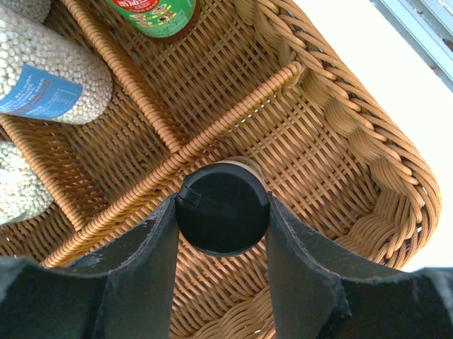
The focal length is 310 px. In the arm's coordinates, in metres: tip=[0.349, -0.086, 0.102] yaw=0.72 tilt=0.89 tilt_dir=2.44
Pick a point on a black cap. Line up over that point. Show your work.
Black cap: at (222, 203)
Spot straight below the gripper: (222, 204)
Offset right in the picture ≈ 0.004 m
Offset up in the picture ≈ 0.003 m
Picture right, in the arm's axes = (cos(yaw), sin(yaw)) = (cos(0.72), sin(0.72)) = (0.752, 0.659)
Picture up, in the arm's axes = (-sin(yaw), cos(yaw)) = (-0.659, 0.752)
Move = offset right * picture right + offset up * picture up = 0.004 * (0.752, 0.659) + 0.003 * (-0.659, 0.752) = (0.001, 0.005) m
Target = tip + move = (0.349, -0.086) + (0.001, 0.005) = (0.350, -0.081) m
Length of the move = sqrt(0.001^2 + 0.005^2) = 0.005 m
Already lined up (within 0.02 m)? 0.005 < 0.02, so yes
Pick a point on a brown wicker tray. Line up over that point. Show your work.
Brown wicker tray: at (337, 176)
Spot straight below the gripper: (222, 204)
Offset right in the picture ≈ 0.067 m
Offset up in the picture ≈ 0.011 m
Picture right, in the arm's axes = (cos(yaw), sin(yaw)) = (cos(0.72), sin(0.72)) = (0.752, 0.659)
Picture up, in the arm's axes = (-sin(yaw), cos(yaw)) = (-0.659, 0.752)
Move = offset right * picture right + offset up * picture up = 0.067 * (0.752, 0.659) + 0.011 * (-0.659, 0.752) = (0.043, 0.052) m
Target = tip + move = (0.349, -0.086) + (0.043, 0.052) = (0.392, -0.034) m
Length of the move = sqrt(0.043^2 + 0.052^2) = 0.067 m
Already lined up (within 0.02 m)? 0.067 >= 0.02, so no
